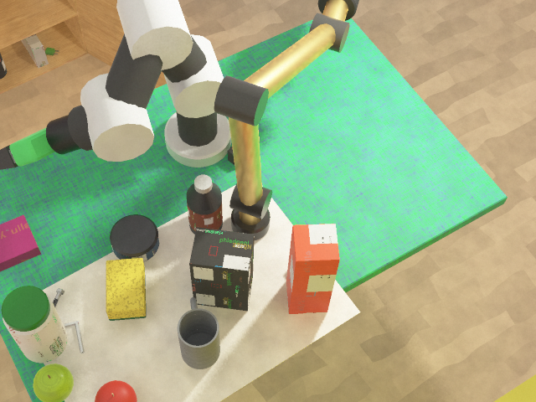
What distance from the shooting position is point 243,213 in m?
1.415

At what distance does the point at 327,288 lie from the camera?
1.312 m

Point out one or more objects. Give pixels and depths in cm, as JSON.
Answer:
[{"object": "mug", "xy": [198, 334], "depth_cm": 136.6}, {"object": "bottle", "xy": [204, 204], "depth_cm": 137.7}]

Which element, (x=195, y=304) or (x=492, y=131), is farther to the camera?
(x=492, y=131)

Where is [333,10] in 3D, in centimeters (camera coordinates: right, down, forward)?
(11.5, -33.2, 141.4)

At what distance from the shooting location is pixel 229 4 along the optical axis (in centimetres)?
284.6

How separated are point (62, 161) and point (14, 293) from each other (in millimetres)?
374

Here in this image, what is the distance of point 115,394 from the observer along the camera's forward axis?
4.107ft

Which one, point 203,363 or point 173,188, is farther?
point 173,188

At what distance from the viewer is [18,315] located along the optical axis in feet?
4.006

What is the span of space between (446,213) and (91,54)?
1586mm

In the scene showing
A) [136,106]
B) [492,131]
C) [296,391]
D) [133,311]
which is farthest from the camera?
[492,131]

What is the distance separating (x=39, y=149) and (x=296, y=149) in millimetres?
498

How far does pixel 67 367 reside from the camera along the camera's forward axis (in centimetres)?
133.4

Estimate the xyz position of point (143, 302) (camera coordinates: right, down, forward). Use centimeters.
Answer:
(-20.8, 17.0, 135.8)

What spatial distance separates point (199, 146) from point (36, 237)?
34.1cm

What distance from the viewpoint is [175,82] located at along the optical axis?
136.6 centimetres

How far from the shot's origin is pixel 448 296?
2293 millimetres
